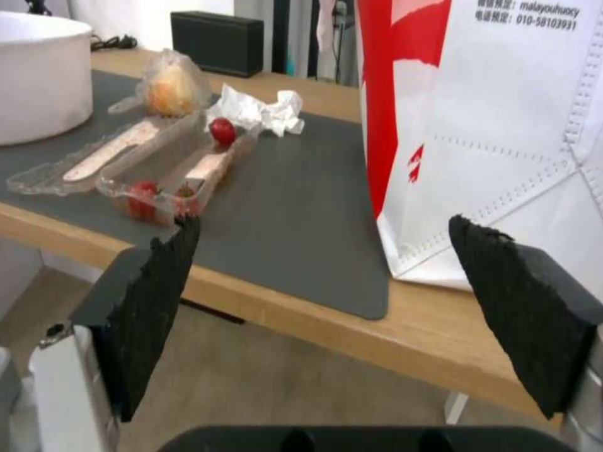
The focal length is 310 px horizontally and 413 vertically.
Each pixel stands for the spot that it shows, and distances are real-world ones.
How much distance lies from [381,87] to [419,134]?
0.044m

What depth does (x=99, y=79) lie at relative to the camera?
61.7 centimetres

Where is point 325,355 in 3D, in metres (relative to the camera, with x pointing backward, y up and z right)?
(-1.166, -0.371, 0.092)

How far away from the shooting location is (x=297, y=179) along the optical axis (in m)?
0.387

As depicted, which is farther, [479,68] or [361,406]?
[361,406]

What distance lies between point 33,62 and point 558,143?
51.3 cm

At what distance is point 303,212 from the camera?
1.099ft

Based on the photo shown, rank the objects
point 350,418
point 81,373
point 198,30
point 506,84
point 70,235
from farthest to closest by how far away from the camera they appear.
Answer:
point 350,418 > point 198,30 > point 70,235 > point 506,84 > point 81,373

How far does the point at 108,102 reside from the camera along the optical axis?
1.695 ft

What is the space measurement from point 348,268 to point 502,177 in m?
0.131

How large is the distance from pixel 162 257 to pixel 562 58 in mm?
251

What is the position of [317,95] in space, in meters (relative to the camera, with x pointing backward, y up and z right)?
(-0.693, 0.222, 0.036)

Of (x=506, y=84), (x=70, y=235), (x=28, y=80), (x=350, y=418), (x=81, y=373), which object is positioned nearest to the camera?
(x=81, y=373)

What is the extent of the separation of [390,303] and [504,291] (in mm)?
159

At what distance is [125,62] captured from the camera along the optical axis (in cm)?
77.2

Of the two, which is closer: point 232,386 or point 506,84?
point 506,84

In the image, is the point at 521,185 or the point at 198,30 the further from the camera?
the point at 198,30

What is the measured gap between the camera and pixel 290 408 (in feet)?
3.282

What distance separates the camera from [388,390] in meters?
1.087

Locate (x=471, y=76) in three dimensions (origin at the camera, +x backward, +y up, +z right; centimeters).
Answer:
(-20.8, 7.7, 11.7)

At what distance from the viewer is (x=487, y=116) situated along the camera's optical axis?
21.2 cm

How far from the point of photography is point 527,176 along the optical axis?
0.216 meters

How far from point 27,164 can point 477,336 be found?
473 millimetres
